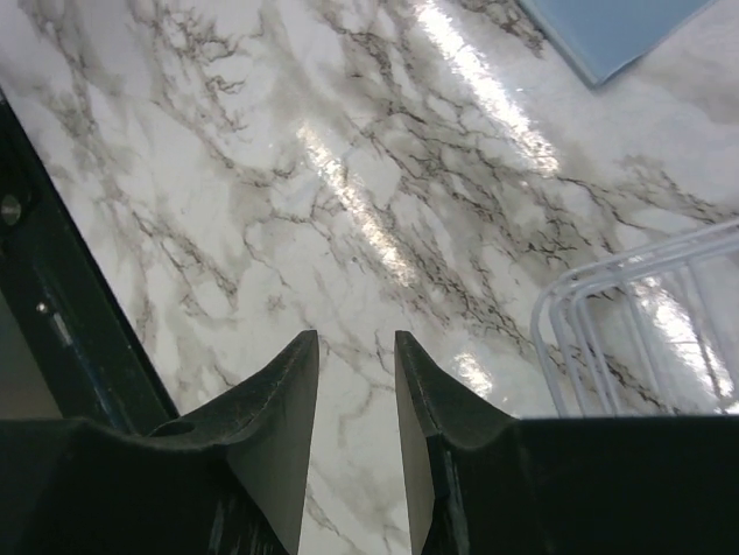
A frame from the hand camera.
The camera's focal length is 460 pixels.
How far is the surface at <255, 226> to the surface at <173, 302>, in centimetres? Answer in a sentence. It comes to 10.7 cm.
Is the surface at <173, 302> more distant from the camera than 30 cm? yes
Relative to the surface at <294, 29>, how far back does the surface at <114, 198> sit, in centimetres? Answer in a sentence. I'd say 8.5 cm.
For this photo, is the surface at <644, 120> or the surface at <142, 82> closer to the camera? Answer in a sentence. The surface at <644, 120> is nearer.
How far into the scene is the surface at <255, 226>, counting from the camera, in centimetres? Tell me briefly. 34.1 cm or so.
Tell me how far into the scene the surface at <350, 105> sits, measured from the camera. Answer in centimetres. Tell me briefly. 30.3 cm, roughly.
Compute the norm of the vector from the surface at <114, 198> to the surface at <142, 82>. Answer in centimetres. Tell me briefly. Approximately 10.2 cm.
